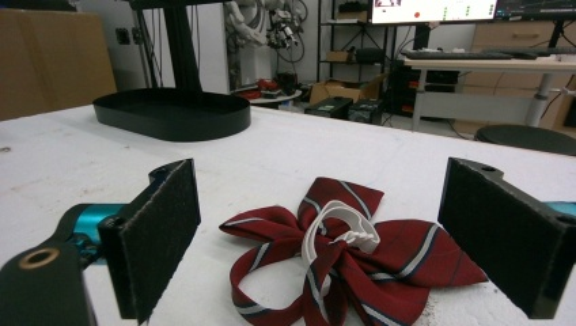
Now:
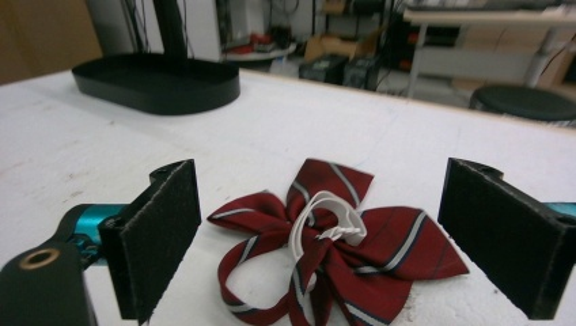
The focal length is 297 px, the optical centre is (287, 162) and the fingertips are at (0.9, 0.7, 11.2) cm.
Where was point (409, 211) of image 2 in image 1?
[421, 223]
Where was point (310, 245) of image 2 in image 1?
[323, 249]
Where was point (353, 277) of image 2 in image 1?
[369, 281]
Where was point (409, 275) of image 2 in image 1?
[426, 281]
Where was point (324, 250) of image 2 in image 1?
[338, 252]
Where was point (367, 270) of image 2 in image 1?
[382, 277]
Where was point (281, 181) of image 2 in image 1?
[292, 197]
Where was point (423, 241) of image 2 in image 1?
[437, 250]
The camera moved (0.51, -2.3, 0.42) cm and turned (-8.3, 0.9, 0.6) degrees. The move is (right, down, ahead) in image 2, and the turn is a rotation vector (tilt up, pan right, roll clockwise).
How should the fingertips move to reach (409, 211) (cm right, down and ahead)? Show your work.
Match in image 1: (421, 223)
Lens distortion: small
Corrected for the turn = (421, 223) rotated by (8.3, -0.9, -0.6) degrees = (413, 178)
Parallax in y = 178 - 211 = -33 px
Pixels from centre = 178 - 162 = 16 px
Depth = (focal length * move down - pixels from centre * move ahead) / parallax = (297 * (-2.3) - 16 * 0.42) / (-33) = (-683.1 - 6.72) / (-33) = -689.82 / (-33) = 20.9 cm
Right of the camera = (x - centre x) * depth / focal length = (409 - 287) * 20.9 / 297 = 8.6 cm
Down from the camera = (y - centre y) * depth / focal length = (211 - 162) * 20.9 / 297 = 3.4 cm
From the fingertips = (right, down, depth) - fingertips = (8.6, 3.4, 20.9) - (0.9, 0.7, 11.2) = (7.7, 2.7, 9.7) cm
Is that point where the fingertips would close? no
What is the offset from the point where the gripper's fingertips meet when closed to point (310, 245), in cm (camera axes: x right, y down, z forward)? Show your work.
Match in image 1: (323, 249)
Lens distortion: small
Corrected for the turn = (323, 249) rotated by (8.3, -0.9, -0.6) degrees = (318, 203)
Parallax in y = 203 - 245 = -42 px
Pixels from centre = 203 - 162 = 41 px
Depth = (focal length * move down - pixels from centre * move ahead) / parallax = (297 * (-2.3) - 41 * 0.42) / (-42) = (-683.1 - 17.22) / (-42) = -700.32 / (-42) = 16.7 cm
Right of the camera = (x - centre x) * depth / focal length = (310 - 287) * 16.7 / 297 = 1.3 cm
Down from the camera = (y - centre y) * depth / focal length = (245 - 162) * 16.7 / 297 = 4.7 cm
From the fingertips = (right, down, depth) - fingertips = (1.3, 4.7, 16.7) - (0.9, 0.7, 11.2) = (0.4, 4.0, 5.5) cm
Is that point where the fingertips would close? no
